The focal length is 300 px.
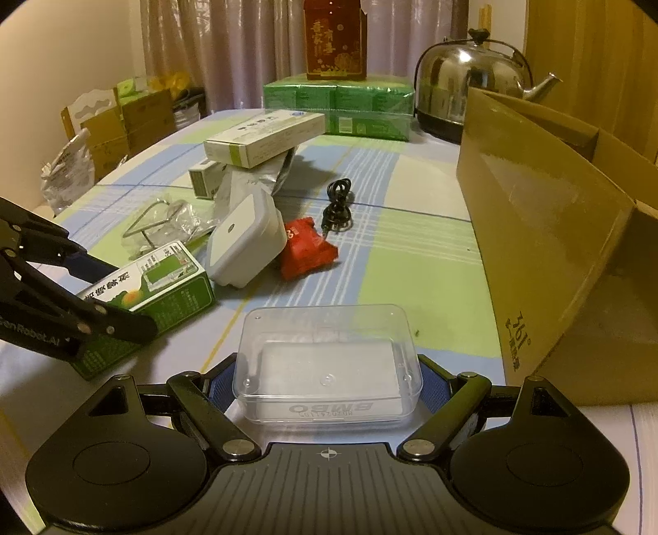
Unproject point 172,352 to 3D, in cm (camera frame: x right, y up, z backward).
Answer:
(-9.9, -4.3, -17.5)

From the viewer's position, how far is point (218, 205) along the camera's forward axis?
28.4cm

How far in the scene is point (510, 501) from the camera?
3.7cm

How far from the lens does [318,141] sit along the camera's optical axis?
0.47m

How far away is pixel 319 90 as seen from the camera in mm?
440

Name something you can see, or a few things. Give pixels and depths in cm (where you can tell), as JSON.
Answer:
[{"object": "red packet", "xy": [306, 247], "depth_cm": 22.6}, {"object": "black cable", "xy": [337, 206]}, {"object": "cardboard box", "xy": [547, 231], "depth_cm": 12.5}, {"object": "clear plastic case", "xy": [328, 362]}]

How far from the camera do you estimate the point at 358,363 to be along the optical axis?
0.400 ft

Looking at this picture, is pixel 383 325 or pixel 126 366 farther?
pixel 126 366

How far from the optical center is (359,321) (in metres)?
0.14

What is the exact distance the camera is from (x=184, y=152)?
1.528ft

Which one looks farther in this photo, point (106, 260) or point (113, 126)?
point (113, 126)

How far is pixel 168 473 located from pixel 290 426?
0.287 ft

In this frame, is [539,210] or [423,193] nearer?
[539,210]

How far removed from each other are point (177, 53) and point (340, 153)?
5.552ft

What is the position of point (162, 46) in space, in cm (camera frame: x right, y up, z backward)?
(-99.8, 144.1, -122.8)

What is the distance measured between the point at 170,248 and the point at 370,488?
20.9cm

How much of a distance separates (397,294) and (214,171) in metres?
0.25

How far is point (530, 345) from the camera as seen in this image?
0.434 feet
